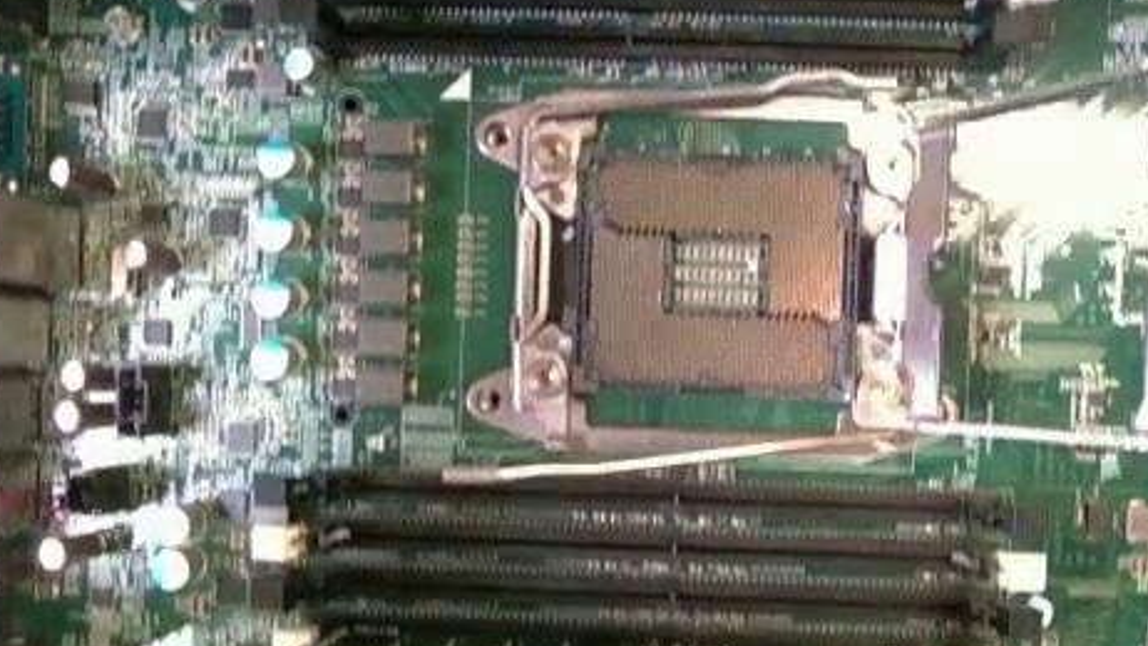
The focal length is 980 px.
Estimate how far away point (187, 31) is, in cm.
20.8
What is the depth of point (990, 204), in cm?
20.4
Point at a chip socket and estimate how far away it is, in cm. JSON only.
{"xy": [714, 277], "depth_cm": 20.5}
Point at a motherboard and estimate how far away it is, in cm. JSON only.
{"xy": [647, 262], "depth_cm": 20.4}
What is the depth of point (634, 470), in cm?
20.6
